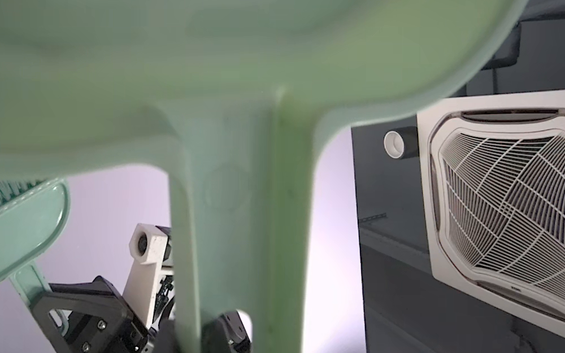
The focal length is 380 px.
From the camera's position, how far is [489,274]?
2.033 metres

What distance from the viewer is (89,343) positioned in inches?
12.91

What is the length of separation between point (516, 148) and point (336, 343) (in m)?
1.193

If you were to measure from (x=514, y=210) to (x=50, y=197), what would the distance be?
6.305ft

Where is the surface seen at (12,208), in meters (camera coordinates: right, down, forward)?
(-0.205, 0.024, 0.259)

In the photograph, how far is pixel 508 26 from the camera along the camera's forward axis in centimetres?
9.0

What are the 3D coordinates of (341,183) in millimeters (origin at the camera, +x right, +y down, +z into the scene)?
(130, 11, 984)

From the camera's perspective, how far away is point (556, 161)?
5.516ft

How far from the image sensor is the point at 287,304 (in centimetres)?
9.1

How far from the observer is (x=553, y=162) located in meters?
1.692

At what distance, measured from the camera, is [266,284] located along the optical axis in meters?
0.091

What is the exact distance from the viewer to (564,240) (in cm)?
172.7

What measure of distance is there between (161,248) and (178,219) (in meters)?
0.317

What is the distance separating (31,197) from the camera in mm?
271

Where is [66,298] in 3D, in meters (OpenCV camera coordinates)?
(-0.186, 0.099, 0.312)
